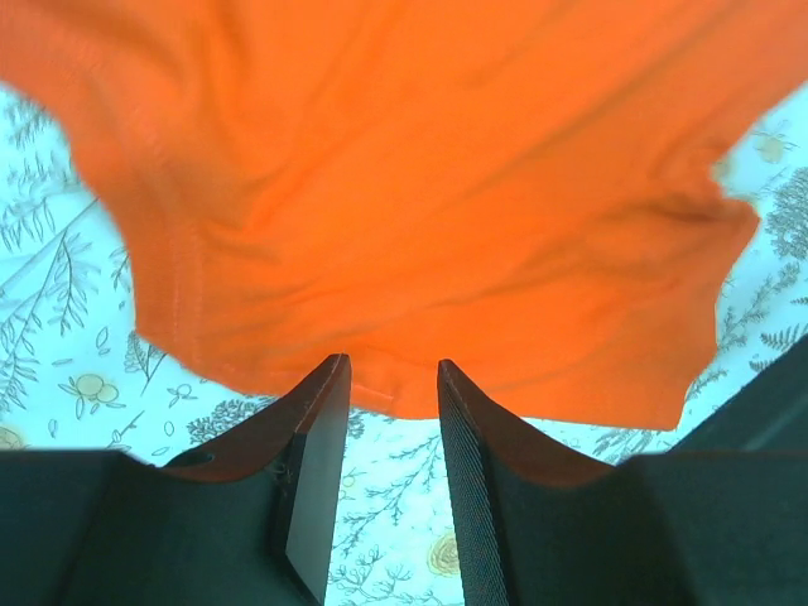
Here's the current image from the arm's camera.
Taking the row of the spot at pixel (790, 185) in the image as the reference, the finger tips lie below it.
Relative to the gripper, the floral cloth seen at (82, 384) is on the left.
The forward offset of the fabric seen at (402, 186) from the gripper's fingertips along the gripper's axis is 98 millimeters.
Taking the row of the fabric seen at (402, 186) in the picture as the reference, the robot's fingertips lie below it.
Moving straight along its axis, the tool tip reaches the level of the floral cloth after 24 millimeters.
